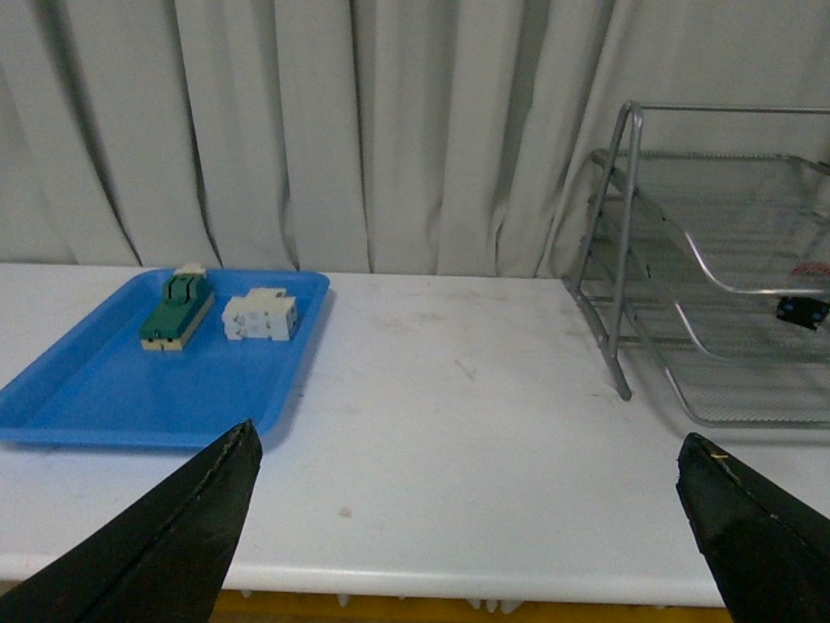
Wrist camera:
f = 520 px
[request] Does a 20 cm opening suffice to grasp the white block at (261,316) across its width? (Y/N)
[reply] Y
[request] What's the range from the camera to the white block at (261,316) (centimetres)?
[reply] I'd estimate 60.0 cm.
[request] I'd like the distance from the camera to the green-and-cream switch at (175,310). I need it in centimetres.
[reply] Its depth is about 60.9 cm.
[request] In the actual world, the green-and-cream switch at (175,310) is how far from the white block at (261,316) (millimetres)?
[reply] Estimated: 105 mm.
